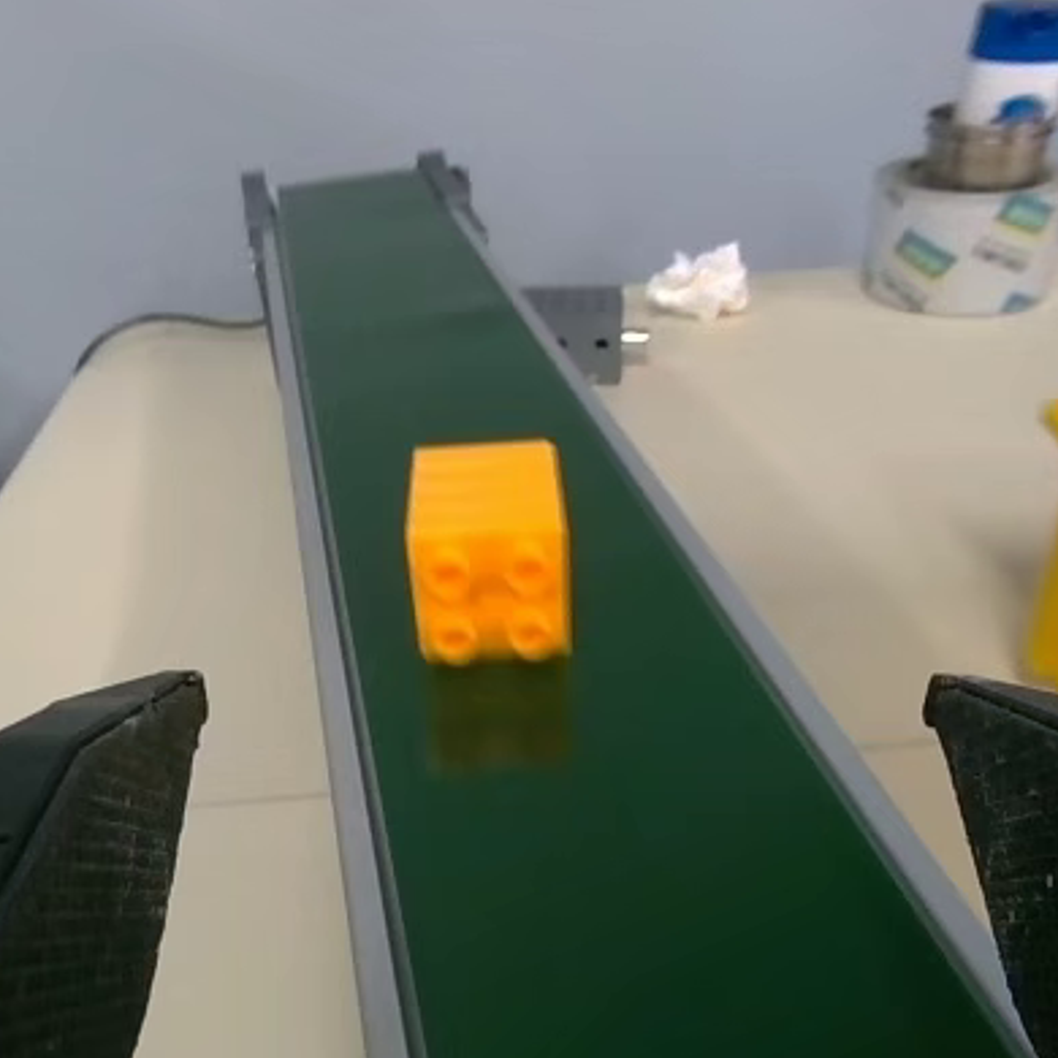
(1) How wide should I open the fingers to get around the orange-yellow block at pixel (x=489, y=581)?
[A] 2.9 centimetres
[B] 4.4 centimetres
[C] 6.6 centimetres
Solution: A
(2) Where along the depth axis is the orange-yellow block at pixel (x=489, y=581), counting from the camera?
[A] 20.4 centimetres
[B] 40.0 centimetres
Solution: A
